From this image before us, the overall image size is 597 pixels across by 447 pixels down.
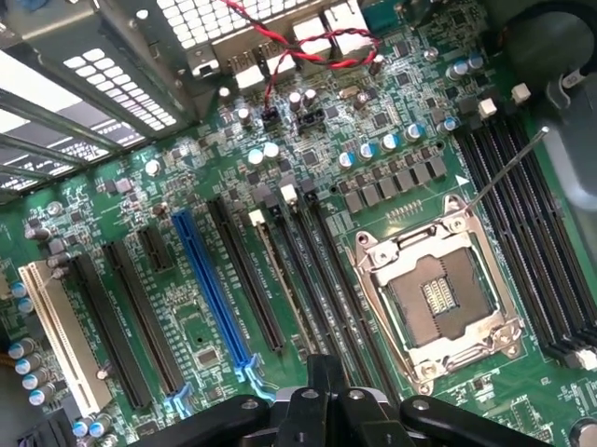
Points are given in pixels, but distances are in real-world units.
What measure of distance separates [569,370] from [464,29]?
0.210 m

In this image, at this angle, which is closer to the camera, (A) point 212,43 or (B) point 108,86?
(B) point 108,86

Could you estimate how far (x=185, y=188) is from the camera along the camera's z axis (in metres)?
0.206

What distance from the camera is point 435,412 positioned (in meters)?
0.089

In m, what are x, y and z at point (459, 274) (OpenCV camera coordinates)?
(0.093, 0.027, 0.210)

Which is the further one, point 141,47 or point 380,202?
point 380,202

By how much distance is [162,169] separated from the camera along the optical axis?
206 mm

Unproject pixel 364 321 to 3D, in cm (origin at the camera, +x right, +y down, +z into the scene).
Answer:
(3.7, 5.3, 20.7)

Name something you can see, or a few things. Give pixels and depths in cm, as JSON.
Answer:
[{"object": "square metal processor socket", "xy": [433, 299], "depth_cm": 21.1}]

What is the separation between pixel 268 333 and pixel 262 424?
11.0cm

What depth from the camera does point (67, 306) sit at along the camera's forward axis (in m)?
0.198

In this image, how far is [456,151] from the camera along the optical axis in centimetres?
21.1

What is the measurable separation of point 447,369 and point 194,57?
0.214 meters

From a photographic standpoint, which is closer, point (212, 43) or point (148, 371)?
point (212, 43)

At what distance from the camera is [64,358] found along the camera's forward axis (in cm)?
18.9

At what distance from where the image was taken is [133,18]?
0.419 feet

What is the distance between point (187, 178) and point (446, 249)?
0.498 feet

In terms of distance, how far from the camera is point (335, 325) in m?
0.209
